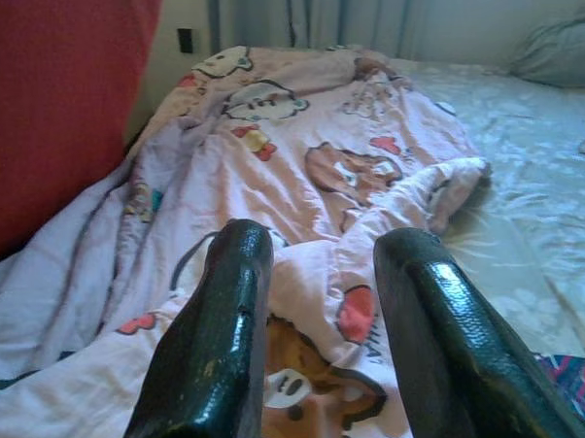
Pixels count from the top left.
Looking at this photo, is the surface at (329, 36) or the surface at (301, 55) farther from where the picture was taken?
The surface at (329, 36).
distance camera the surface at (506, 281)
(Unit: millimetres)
556 millimeters.
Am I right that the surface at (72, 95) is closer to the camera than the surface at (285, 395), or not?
No.
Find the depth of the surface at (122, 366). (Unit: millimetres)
348 millimeters.
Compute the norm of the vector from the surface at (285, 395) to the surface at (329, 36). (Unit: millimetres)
1267 millimeters.
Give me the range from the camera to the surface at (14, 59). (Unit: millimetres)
363 millimeters.
